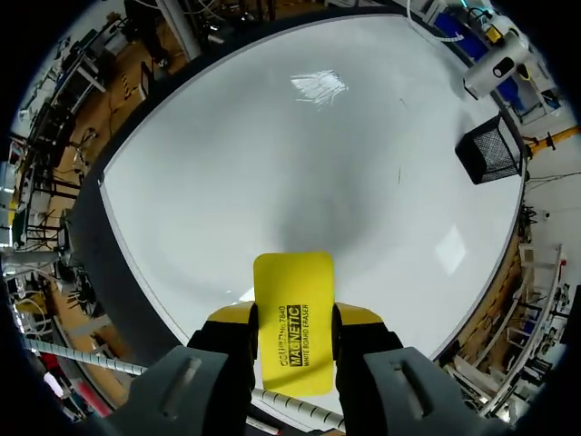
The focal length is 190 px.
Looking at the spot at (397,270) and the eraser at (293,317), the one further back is the spot at (397,270).
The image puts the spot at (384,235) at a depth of 19.5 centimeters.
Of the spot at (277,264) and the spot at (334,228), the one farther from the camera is the spot at (334,228).
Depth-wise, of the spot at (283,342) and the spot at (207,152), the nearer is the spot at (283,342).
